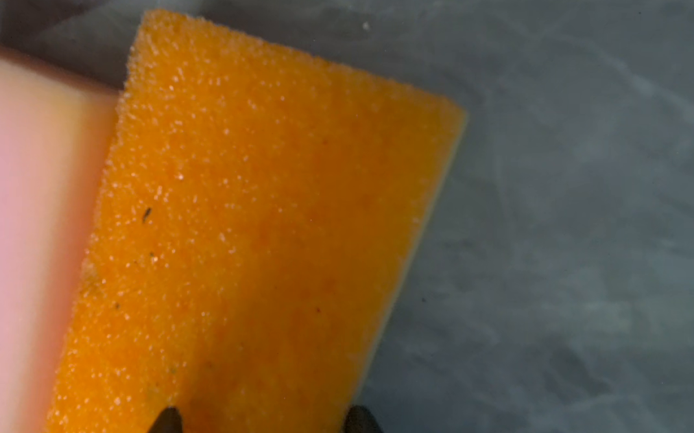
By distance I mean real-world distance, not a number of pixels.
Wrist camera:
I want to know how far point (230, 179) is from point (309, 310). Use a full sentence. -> The vector from point (230, 179) to point (309, 310) has a length of 2.8cm.
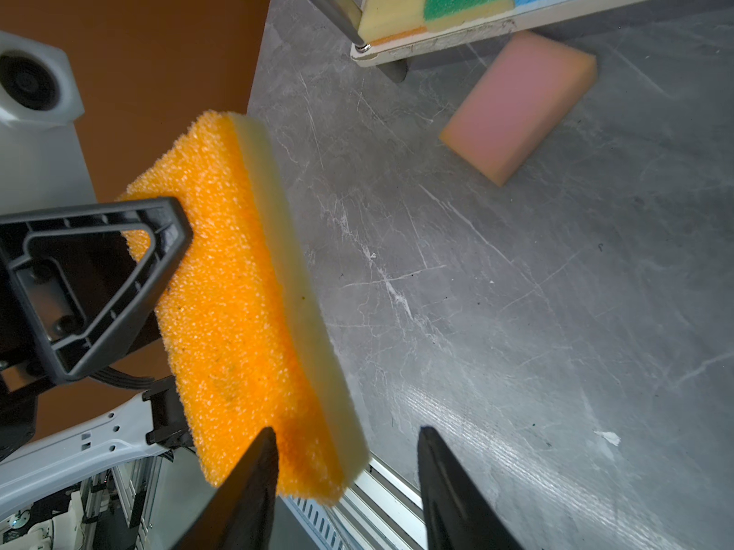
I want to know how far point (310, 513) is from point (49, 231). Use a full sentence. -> The vector from point (310, 513) to point (49, 231) has a length of 41.4cm.
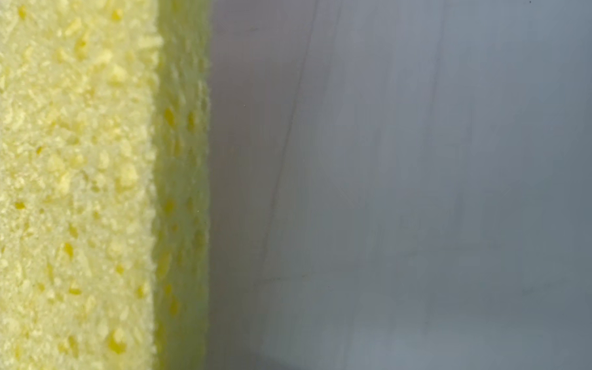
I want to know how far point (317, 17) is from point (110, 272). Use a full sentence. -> The vector from point (317, 17) to point (110, 272) has a length of 10.0cm.
